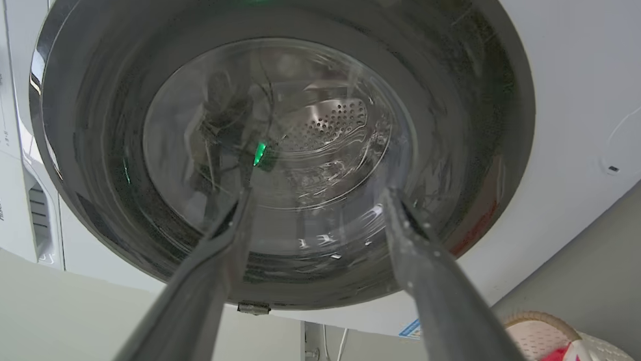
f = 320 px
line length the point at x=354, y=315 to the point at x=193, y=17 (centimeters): 50
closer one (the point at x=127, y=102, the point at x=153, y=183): point at x=127, y=102
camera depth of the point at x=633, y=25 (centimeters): 30
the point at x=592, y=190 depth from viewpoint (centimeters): 43
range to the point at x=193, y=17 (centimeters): 24
